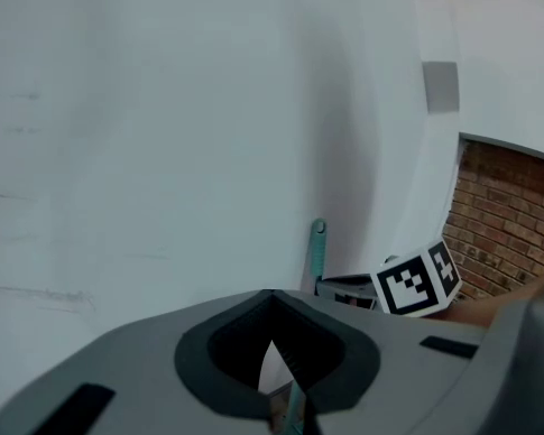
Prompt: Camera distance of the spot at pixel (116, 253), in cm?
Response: The depth is 13.4cm.

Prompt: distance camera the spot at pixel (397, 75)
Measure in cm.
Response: Maybe 29.9cm.

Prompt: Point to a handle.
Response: (320, 253)

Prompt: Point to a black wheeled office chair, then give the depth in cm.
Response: I'd need a view that shows the black wheeled office chair, and this one doesn't.

